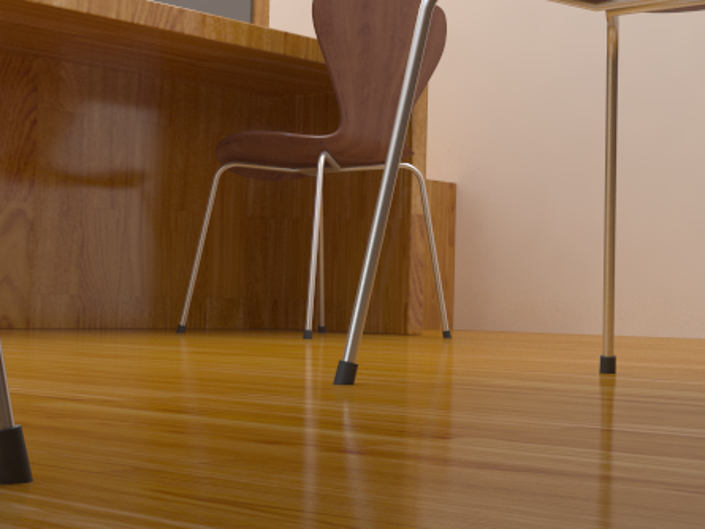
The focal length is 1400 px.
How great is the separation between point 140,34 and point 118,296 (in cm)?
67

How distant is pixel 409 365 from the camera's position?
1.59 m

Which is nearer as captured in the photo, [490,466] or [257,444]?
[490,466]

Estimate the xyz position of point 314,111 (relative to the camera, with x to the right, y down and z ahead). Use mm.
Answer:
(-88, -359, 3305)

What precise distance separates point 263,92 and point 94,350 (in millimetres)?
1593

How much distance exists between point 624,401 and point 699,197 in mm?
2520

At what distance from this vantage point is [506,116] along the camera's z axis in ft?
12.7

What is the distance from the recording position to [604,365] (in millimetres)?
1479

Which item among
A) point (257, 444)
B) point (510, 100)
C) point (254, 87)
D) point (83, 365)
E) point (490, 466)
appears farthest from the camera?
point (510, 100)

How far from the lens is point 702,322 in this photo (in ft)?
11.3

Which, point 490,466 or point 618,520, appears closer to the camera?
point 618,520

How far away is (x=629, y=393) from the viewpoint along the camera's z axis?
1138 mm

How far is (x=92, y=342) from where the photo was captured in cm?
212

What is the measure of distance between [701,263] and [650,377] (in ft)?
6.95

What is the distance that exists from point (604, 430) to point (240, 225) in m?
2.58

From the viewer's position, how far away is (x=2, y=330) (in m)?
2.76

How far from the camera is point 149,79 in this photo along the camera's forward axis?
123 inches

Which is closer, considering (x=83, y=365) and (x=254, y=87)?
(x=83, y=365)

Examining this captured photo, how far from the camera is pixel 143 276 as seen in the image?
312 cm

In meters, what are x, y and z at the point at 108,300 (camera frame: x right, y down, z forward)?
(-0.52, 0.08, 3.05)

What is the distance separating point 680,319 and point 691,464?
2.94m

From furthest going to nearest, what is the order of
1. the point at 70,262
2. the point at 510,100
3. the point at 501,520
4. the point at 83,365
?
the point at 510,100, the point at 70,262, the point at 83,365, the point at 501,520

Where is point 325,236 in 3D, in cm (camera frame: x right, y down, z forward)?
(-6, -6, 327)
